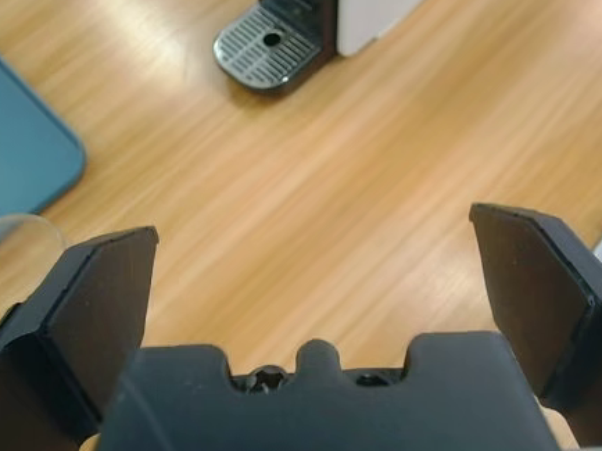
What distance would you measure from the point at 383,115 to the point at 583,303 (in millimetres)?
324

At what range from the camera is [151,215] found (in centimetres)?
35.3

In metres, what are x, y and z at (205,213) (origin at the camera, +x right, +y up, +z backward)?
(-0.080, 0.010, -0.351)

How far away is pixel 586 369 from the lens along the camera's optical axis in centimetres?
7.8

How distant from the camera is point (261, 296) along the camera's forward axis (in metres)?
0.32

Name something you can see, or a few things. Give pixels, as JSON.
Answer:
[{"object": "glass", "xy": [4, 262]}]

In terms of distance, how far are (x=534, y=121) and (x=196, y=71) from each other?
1.037 ft

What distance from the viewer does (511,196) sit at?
0.34 m

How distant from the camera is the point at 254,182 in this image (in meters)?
0.36

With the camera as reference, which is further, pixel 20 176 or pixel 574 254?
pixel 20 176

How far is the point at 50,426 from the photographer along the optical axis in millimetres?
80

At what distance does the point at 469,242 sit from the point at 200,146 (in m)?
0.24

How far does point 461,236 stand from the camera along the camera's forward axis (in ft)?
1.08

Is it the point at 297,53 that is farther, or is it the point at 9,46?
the point at 9,46

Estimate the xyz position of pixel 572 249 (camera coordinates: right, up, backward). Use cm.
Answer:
(5.8, -0.5, -8.5)

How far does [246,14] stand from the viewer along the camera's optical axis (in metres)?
0.40

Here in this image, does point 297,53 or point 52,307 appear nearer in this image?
point 52,307

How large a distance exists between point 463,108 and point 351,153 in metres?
0.11
